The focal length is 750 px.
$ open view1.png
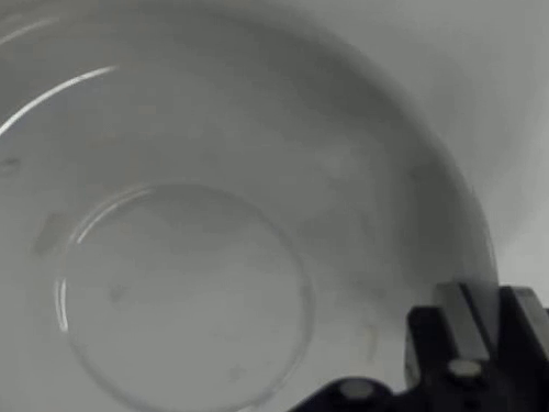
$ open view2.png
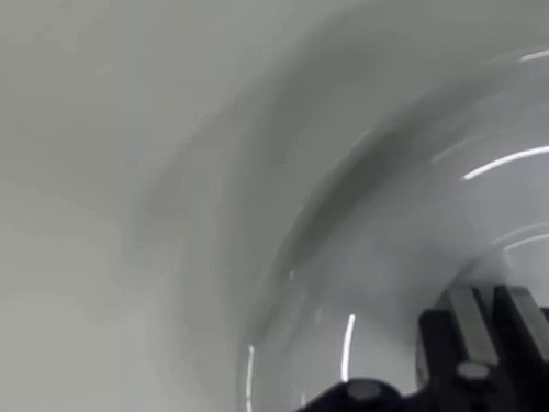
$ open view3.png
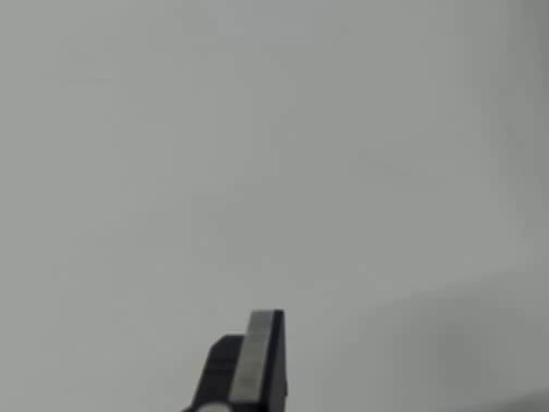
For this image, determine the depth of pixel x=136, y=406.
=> Approximately 32.7 centimeters.
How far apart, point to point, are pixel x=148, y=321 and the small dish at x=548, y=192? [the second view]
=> approx 9.4 centimeters
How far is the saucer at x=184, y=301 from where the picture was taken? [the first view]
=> Its depth is about 19.4 centimeters.
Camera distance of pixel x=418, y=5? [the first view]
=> 16.6 centimeters.
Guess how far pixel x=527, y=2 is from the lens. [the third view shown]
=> Its depth is about 26.9 centimeters.
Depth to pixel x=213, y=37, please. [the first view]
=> About 17.4 centimeters from the camera.
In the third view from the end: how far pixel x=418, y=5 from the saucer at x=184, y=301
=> 9.2 centimeters
